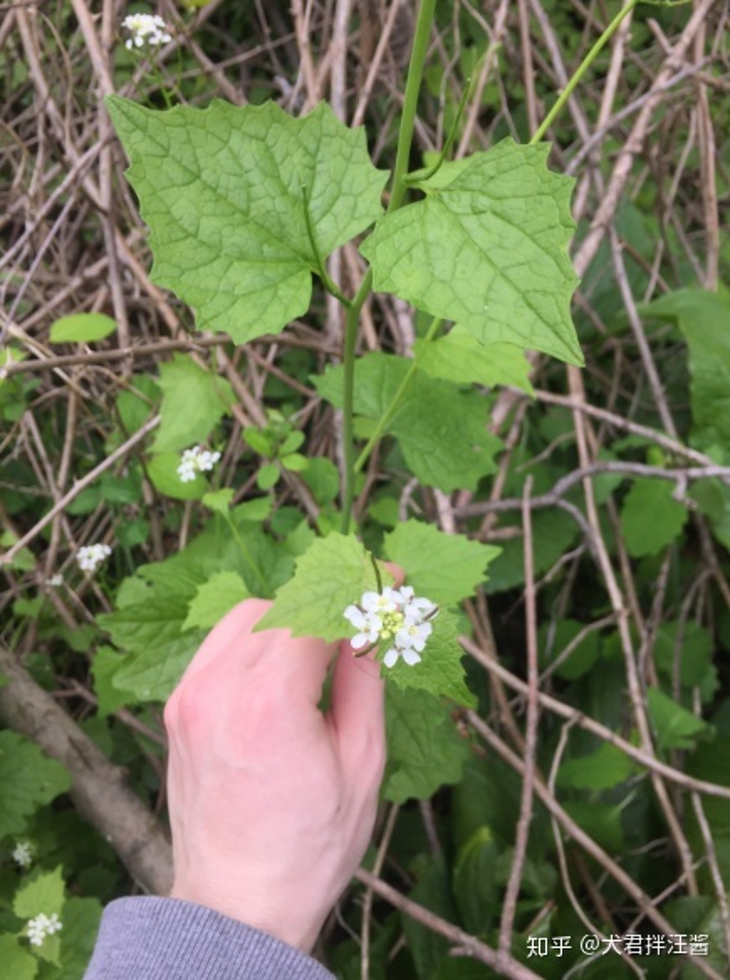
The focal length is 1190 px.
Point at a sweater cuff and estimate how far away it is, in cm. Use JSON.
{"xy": [190, 945], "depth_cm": 44.1}
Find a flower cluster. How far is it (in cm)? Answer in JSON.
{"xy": [393, 623], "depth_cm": 42.7}
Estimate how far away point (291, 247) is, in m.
0.441
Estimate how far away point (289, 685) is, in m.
0.464
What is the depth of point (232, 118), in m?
0.423
